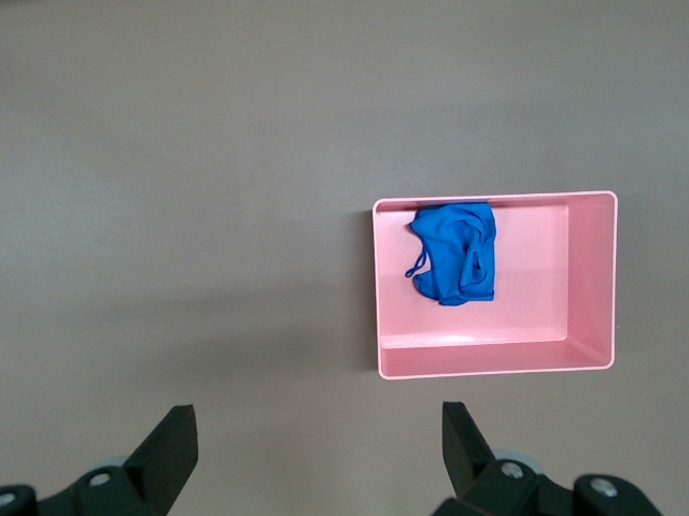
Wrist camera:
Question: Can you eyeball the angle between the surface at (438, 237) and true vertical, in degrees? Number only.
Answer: 56

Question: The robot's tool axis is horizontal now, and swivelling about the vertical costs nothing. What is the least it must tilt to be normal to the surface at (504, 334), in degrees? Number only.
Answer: 89

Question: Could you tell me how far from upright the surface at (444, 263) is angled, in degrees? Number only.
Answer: 74

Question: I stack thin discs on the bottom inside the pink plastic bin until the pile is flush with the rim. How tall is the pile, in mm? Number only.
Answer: 89

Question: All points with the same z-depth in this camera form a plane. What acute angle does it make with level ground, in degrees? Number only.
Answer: 6

